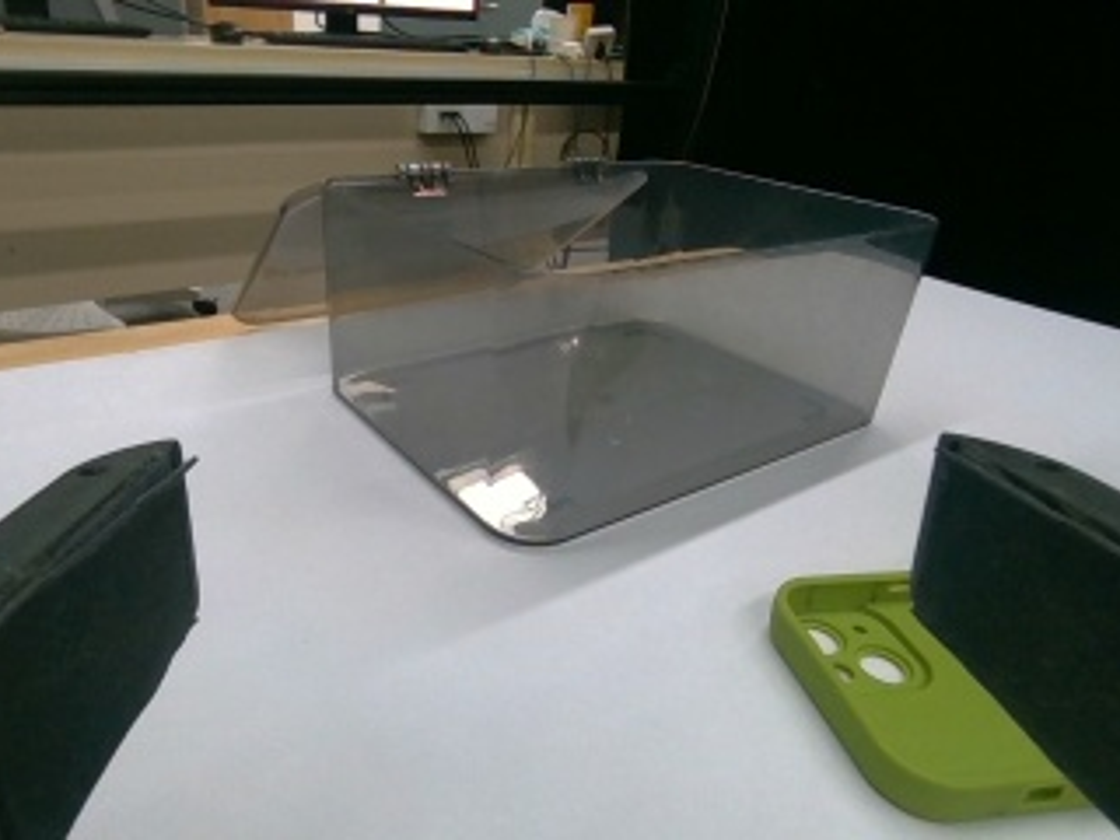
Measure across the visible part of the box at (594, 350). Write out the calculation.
Physical span ≈ 24.9 cm
Endpoints: (333, 357), (892, 344)
Span in pixels = sqrt((892 - 333)^2 + (357 - 344)^2) = 559 px
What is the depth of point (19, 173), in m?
1.210
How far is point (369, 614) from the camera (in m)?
0.227
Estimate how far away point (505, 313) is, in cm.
22.6
